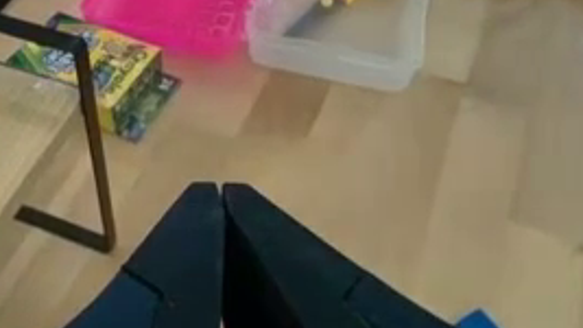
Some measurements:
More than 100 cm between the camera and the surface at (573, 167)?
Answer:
nope
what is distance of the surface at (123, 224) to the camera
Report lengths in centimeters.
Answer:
45.8 cm, roughly.
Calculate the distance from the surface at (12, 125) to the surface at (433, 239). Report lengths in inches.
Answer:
Close to 11.1 in.
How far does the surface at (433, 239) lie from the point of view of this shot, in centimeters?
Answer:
The depth is 48.4 cm.
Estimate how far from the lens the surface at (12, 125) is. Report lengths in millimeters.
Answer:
It's 314 mm away.
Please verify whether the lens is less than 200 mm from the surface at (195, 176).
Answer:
nope
